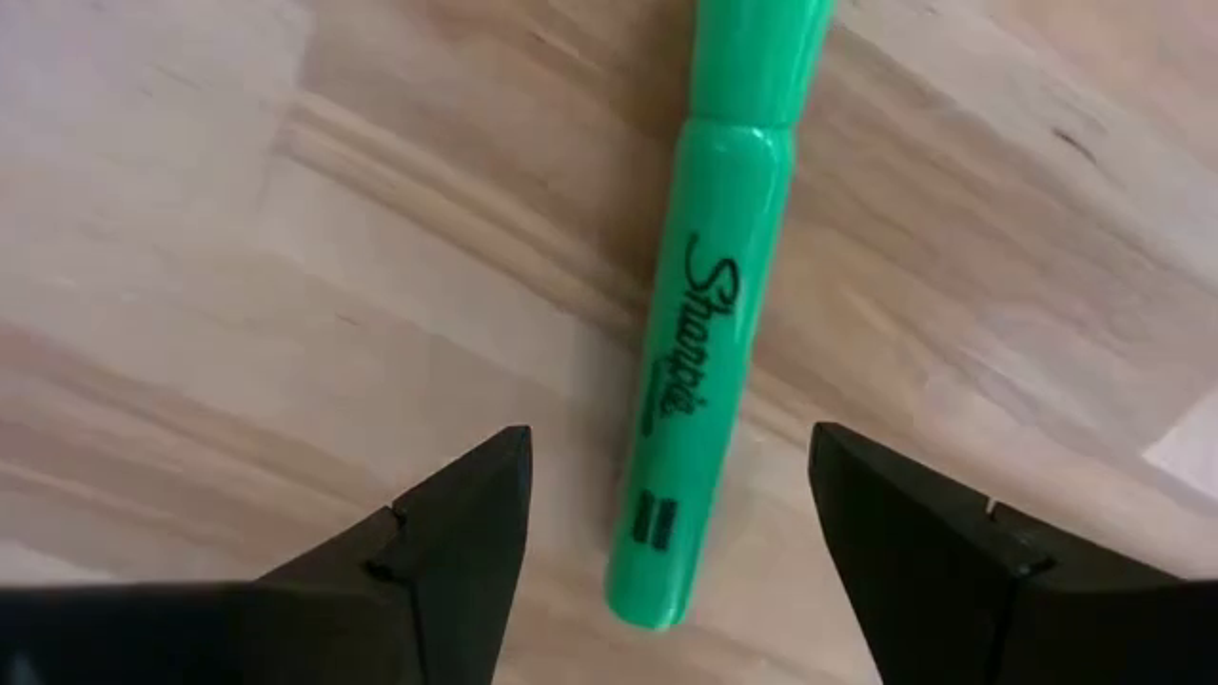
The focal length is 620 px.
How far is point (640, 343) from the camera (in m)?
0.116
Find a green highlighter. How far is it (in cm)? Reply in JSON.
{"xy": [758, 40], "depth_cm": 8.3}
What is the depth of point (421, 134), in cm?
10.0
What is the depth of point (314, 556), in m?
0.063
